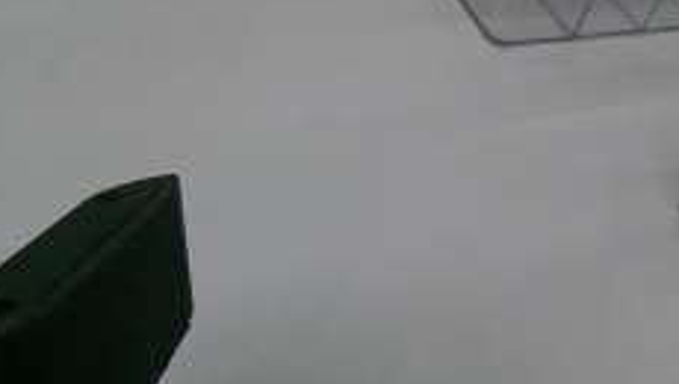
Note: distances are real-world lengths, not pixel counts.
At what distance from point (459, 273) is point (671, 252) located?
81mm

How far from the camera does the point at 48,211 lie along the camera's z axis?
197mm

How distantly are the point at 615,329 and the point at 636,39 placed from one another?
0.169 meters

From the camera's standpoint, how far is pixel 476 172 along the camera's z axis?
0.227 m

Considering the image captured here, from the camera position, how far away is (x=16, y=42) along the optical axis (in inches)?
9.49

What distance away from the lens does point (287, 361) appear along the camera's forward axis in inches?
6.85

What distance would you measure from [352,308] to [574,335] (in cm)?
6.8

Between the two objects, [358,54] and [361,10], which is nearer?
[358,54]

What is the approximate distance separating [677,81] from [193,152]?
216 mm

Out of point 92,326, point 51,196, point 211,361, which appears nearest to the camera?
point 92,326

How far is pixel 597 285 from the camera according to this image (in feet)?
0.659

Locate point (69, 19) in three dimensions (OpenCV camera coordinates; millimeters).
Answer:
(-99, -64, 253)

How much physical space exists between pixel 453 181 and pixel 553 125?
5.7cm

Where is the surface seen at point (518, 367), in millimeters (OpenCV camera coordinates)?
(52, 51, 179)

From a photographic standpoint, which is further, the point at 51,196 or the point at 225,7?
the point at 225,7

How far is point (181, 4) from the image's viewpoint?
0.877 ft

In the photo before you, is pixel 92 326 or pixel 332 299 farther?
pixel 332 299

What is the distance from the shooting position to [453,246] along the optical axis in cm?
20.4

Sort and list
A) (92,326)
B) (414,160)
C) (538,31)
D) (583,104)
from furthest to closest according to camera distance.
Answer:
1. (538,31)
2. (583,104)
3. (414,160)
4. (92,326)

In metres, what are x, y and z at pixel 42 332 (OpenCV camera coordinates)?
(-0.029, 0.014, 0.066)

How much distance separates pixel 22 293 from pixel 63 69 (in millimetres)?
186

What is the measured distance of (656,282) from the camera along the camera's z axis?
20.5 centimetres

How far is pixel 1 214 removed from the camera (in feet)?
0.638
